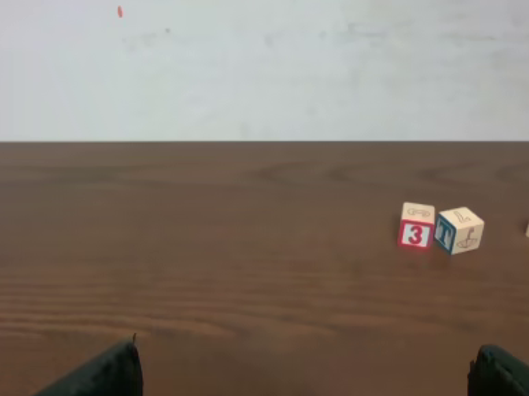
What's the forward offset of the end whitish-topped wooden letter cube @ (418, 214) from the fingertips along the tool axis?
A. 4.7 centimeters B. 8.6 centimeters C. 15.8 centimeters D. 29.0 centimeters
D. 29.0 centimeters
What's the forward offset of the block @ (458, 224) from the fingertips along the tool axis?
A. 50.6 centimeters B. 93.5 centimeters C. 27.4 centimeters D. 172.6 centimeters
C. 27.4 centimeters
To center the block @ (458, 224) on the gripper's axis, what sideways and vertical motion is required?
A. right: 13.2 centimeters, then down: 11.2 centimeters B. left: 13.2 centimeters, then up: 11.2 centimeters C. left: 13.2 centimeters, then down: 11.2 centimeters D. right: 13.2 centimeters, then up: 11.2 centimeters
A. right: 13.2 centimeters, then down: 11.2 centimeters
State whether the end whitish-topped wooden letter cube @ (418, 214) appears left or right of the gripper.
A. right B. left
A. right
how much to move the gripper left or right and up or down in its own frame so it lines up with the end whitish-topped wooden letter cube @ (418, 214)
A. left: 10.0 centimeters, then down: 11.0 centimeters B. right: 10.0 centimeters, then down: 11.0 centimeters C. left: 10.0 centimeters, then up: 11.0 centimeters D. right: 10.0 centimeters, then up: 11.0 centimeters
B. right: 10.0 centimeters, then down: 11.0 centimeters
